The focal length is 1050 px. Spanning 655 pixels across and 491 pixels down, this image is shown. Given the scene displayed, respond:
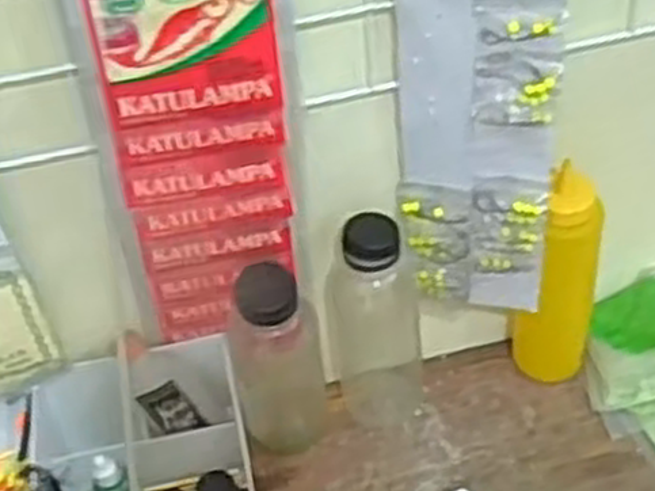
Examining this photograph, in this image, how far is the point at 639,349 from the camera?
2.671ft

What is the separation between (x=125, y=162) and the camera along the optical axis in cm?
62.5

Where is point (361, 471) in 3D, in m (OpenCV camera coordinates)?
(0.027, 0.174, 0.793)

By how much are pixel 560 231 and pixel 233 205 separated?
0.752 feet

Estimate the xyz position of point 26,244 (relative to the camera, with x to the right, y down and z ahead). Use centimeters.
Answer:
(-19.9, 0.1, 71.1)

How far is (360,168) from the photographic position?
29.22 inches

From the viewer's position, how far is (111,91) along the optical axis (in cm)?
58.7

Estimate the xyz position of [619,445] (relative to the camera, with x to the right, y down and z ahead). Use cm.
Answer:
(22.6, 15.5, 79.0)

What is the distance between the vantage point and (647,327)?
32.26 inches

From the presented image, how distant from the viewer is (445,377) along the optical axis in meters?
0.85

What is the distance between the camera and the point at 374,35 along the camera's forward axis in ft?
2.10

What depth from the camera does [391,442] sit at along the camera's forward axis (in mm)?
809

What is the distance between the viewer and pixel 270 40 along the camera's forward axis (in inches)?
23.14

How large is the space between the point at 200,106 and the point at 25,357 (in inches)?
9.02

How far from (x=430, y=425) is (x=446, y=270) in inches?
5.41
